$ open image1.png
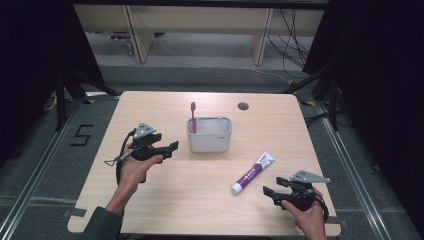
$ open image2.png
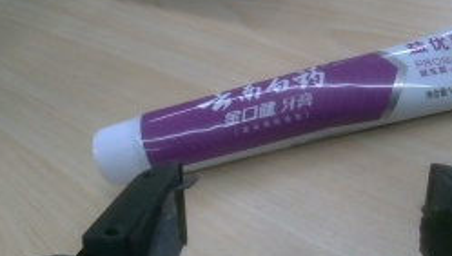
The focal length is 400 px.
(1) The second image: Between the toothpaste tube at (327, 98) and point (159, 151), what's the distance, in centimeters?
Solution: 7 cm
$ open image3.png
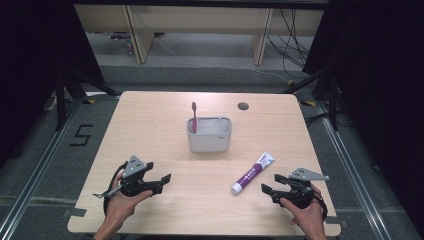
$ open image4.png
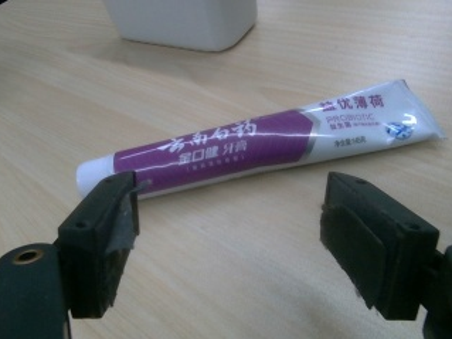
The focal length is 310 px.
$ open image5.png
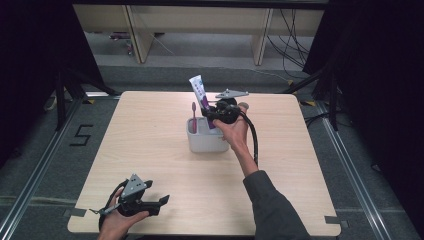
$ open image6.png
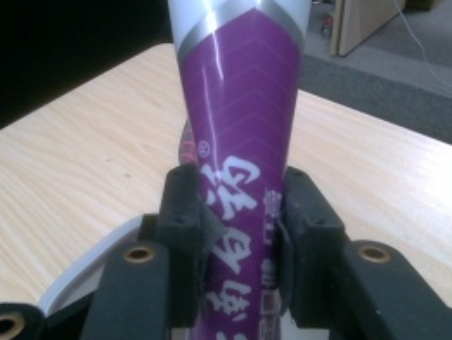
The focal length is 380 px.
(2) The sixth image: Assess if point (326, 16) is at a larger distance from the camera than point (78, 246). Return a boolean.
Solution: true
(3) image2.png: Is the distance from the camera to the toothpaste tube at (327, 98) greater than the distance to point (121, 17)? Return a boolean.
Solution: false
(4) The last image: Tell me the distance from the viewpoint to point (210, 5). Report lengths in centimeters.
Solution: 8 cm
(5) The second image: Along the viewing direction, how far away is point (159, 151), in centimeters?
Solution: 17 cm
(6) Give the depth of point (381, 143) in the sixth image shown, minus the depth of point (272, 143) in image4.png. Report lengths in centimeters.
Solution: 19 cm
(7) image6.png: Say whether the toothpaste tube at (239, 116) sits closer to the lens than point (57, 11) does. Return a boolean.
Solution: true
